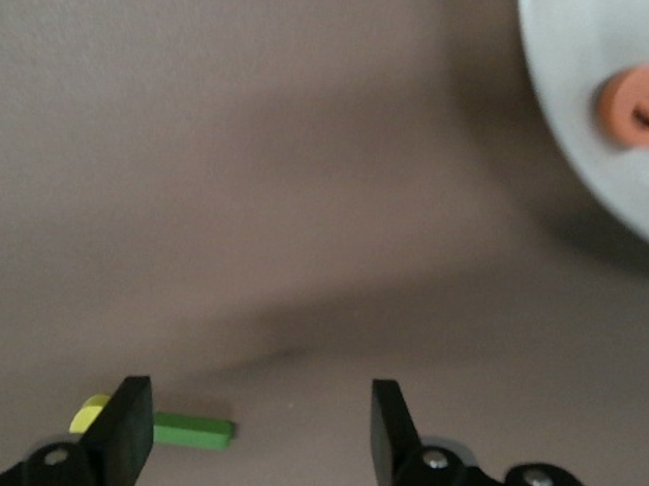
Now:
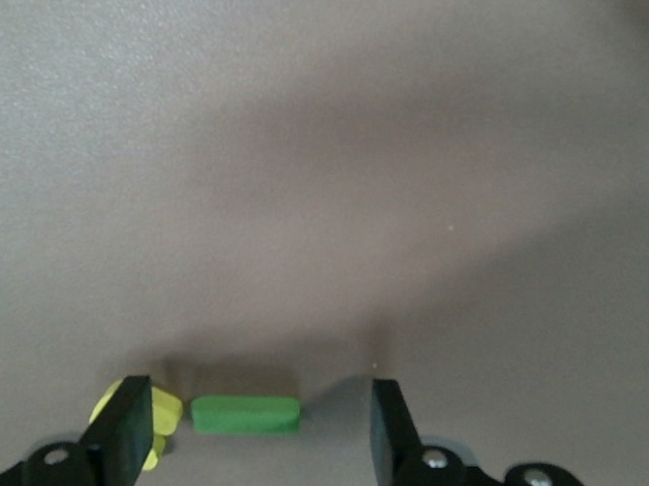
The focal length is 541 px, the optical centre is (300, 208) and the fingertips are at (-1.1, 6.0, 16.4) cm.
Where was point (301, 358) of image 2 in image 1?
[238, 382]
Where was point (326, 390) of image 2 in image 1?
[253, 413]
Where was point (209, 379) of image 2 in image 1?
[165, 398]
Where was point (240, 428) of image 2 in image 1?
[184, 440]
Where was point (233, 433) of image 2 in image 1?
[178, 443]
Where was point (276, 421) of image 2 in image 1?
[212, 437]
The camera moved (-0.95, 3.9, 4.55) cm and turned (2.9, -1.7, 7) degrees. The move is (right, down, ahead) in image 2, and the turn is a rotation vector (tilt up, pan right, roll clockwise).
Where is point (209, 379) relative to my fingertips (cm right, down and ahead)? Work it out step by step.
Same point in image 1: (165, 398)
Lens distortion: small
Corrected for the turn = (165, 398) rotated by (-2.9, 1.7, -7) degrees = (205, 442)
Parallax in y = 442 - 379 = 63 px
Pixels from centre = 442 - 208 = 234 px
Depth = (focal length * move down - pixels from centre * move ahead) / parallax = (541 * 3.9 - 234 * 4.55) / 63 = (2109.9 - 1064.7) / 63 = 1045.2 / 63 = 16.6 cm
Right of the camera = (x - centre x) * depth / focal length = (209 - 300) * 16.6 / 541 = -2.8 cm
Down from the camera = (y - centre y) * depth / focal length = (379 - 208) * 16.6 / 541 = 5.2 cm
Offset = (right, down, depth) - fingertips = (-2.8, 5.2, 16.6) - (-1.1, 6.0, 16.4) = (-1.7, -0.8, 0.2) cm
Between the fingers? yes
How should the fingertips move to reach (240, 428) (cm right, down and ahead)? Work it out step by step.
Same point in image 1: (184, 440)
Lens distortion: small
Corrected for the turn = (184, 440) rotated by (-2.9, 1.7, -7) degrees = (229, 484)
Parallax in y = 484 - 428 = 56 px
Pixels from centre = 484 - 208 = 276 px
Depth = (focal length * move down - pixels from centre * move ahead) / parallax = (541 * 3.9 - 276 * 4.55) / 56 = (2109.9 - 1255.8) / 56 = 854.1 / 56 = 15.3 cm
Right of the camera = (x - centre x) * depth / focal length = (240 - 300) * 15.3 / 541 = -1.7 cm
Down from the camera = (y - centre y) * depth / focal length = (428 - 208) * 15.3 / 541 = 6.2 cm
Offset = (right, down, depth) - fingertips = (-1.7, 6.2, 15.3) - (-1.1, 6.0, 16.4) = (-0.6, 0.2, -1.1) cm
Between the fingers? yes
